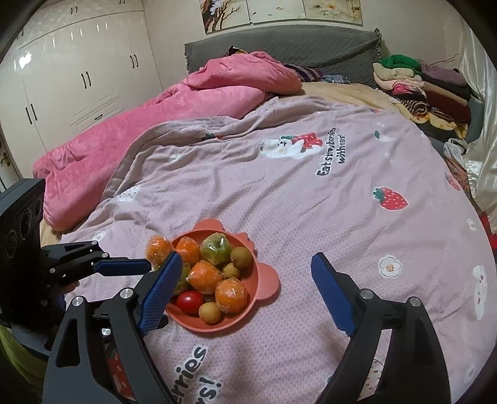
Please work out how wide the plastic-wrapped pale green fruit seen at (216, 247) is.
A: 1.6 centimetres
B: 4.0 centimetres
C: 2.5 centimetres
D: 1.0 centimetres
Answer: B
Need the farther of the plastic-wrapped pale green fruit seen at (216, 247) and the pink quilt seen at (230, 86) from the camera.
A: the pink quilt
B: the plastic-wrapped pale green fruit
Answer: A
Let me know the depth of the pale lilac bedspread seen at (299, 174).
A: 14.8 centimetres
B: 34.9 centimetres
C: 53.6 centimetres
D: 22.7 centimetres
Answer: B
